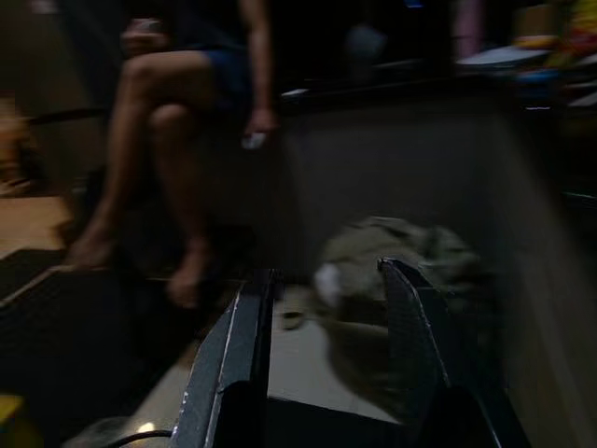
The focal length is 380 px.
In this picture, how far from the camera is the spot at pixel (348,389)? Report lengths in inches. Around 47.3 inches.
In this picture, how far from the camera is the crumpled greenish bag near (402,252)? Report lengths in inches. Around 40.3 inches.
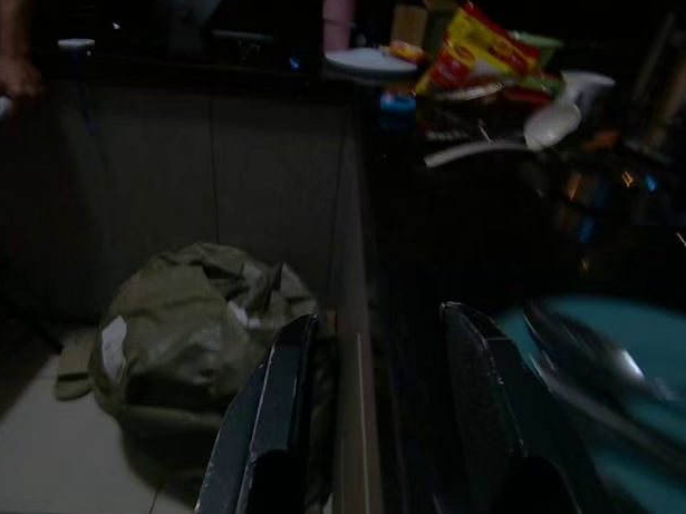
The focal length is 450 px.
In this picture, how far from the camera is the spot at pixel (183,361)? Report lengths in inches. Around 32.8 inches.
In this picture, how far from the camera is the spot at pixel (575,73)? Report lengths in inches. Around 31.6 inches.
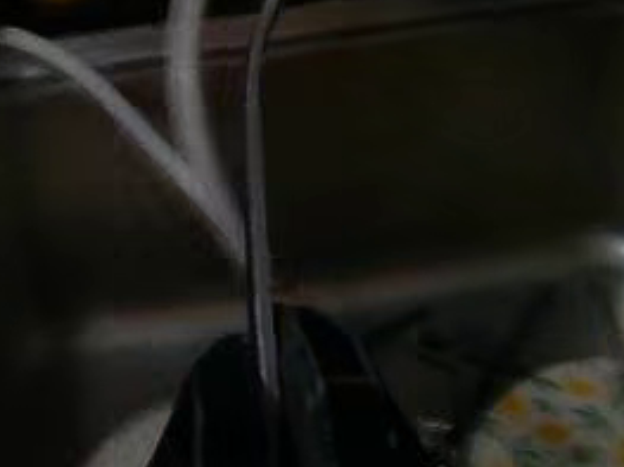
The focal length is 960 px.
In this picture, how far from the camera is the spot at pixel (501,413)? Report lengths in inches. Around 21.5 inches.
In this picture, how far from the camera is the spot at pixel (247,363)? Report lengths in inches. Around 3.8 inches.
